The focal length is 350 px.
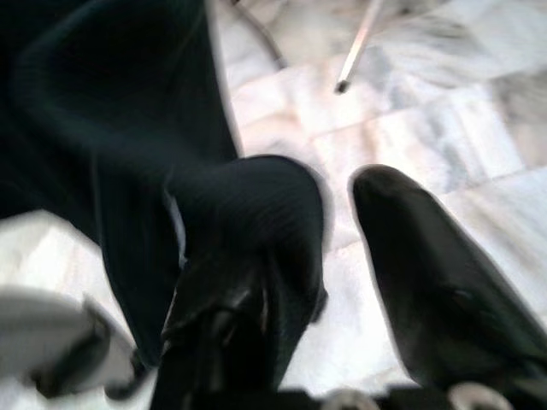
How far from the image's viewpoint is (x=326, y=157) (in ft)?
2.967

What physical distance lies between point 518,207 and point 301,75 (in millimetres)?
675

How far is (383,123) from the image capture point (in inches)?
37.40

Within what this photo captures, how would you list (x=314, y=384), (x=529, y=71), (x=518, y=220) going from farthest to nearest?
(x=529, y=71) > (x=518, y=220) > (x=314, y=384)

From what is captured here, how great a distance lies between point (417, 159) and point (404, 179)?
2.910 feet

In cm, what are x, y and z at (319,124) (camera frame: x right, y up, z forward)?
(12.3, 21.3, 95.2)

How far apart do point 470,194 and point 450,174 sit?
67mm

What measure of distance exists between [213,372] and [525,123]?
3.760ft

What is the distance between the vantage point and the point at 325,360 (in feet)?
2.292

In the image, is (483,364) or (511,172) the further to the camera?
(511,172)

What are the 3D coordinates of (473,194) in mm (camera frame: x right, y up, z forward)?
(493, 19, 857)

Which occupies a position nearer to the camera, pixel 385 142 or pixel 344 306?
pixel 344 306

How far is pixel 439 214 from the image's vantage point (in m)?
0.071

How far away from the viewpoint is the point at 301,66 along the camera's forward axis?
41.28 inches

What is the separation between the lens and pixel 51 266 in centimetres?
85.3

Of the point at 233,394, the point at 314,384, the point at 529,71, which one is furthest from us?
the point at 529,71

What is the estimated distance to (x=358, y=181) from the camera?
3.70 inches

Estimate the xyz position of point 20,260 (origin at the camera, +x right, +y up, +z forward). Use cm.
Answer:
(-63.2, -14.4, 85.5)

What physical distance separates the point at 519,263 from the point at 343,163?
1.521ft

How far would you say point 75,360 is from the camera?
363 millimetres

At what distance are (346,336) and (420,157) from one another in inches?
19.43

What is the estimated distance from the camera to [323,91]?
100.3 centimetres

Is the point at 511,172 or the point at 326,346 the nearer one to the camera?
the point at 326,346
